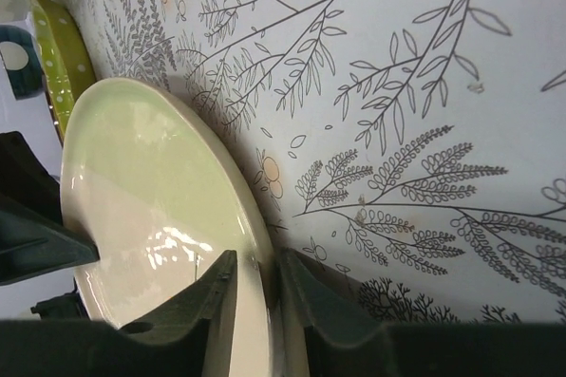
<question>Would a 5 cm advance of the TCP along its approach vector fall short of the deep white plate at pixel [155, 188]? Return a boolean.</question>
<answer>true</answer>
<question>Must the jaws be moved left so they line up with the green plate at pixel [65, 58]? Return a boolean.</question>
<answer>true</answer>
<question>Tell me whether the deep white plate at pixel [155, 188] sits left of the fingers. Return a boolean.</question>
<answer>true</answer>
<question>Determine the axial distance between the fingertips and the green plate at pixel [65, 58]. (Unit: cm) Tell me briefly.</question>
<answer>Around 22.7 cm forward.</answer>
